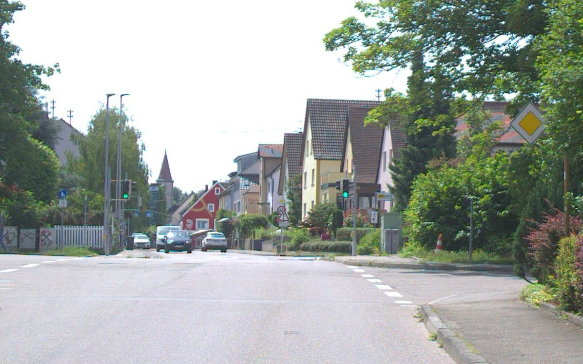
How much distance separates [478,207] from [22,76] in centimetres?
2316

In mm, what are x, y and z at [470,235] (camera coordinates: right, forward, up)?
(5477, 51139, -1618)

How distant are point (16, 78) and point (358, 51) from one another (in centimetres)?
2592

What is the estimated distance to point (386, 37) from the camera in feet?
144

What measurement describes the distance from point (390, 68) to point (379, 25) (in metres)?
2.25

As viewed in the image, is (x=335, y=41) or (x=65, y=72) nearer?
(x=335, y=41)

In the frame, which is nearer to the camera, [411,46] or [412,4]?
[411,46]

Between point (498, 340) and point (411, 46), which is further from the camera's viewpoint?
point (411, 46)

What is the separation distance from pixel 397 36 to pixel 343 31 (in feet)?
5.30

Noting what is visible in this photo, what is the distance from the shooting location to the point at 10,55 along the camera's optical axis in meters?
64.5

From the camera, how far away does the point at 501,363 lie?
1417 centimetres

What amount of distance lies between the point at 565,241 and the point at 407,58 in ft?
78.0

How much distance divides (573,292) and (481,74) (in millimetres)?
24826

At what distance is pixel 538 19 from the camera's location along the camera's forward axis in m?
40.0

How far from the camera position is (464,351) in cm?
1635

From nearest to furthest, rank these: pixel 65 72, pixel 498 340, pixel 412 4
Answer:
pixel 498 340 < pixel 412 4 < pixel 65 72

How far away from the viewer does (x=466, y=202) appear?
2055 inches

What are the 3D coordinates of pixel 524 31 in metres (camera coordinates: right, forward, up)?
(6.60, 47.36, 4.25)

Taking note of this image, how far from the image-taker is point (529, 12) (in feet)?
129

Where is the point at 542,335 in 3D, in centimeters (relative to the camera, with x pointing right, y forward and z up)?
(254, 1689, -155)

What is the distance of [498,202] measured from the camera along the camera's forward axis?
50550 mm

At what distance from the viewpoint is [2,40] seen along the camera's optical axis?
63644 millimetres

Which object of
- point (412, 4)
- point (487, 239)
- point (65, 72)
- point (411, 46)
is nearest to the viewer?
point (411, 46)
